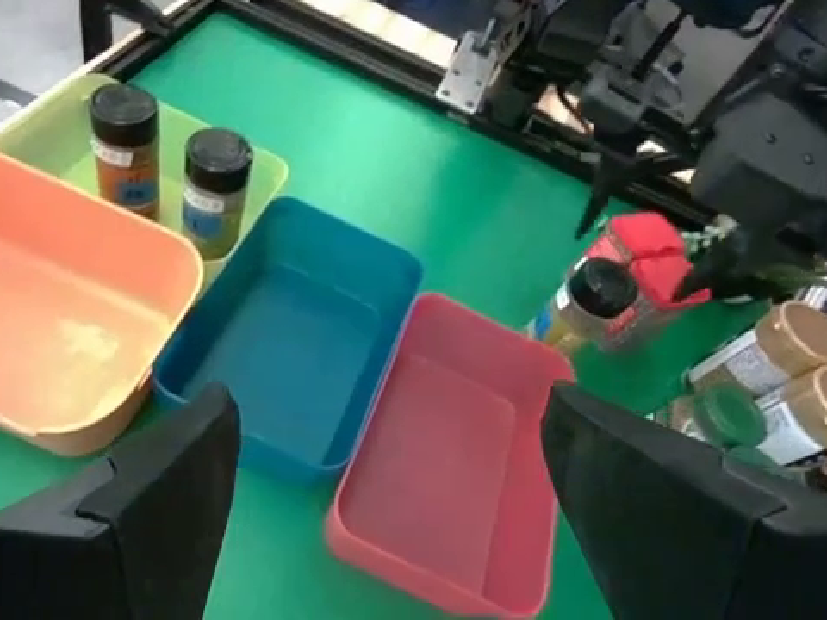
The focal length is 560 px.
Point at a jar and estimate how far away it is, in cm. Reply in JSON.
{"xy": [123, 105], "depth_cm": 37.3}
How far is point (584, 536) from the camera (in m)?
0.090
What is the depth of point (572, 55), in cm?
54.4
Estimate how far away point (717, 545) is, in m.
0.062
